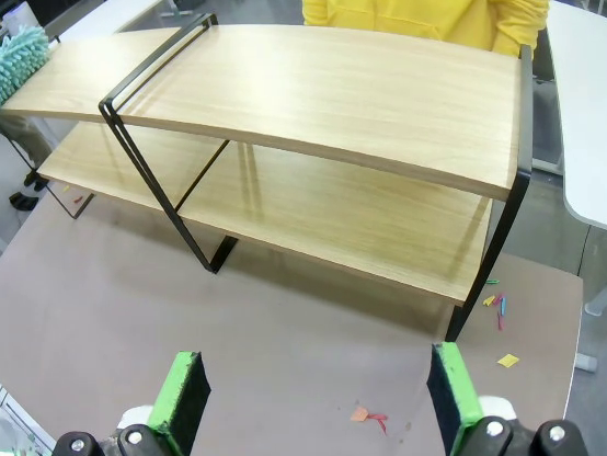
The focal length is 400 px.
- lens-to-surface at (346, 200) distance: 50cm
- the surface at (376, 395) distance from lens: 51cm
- camera-to-surface at (231, 280) distance: 65cm
- deeper of the surface at (142, 97) and the surface at (599, 274): the surface at (599, 274)
- direct distance the surface at (376, 395)–the surface at (231, 280): 30cm
- distance from camera to the surface at (79, 219): 81cm
- the surface at (122, 26) range from camera: 155cm
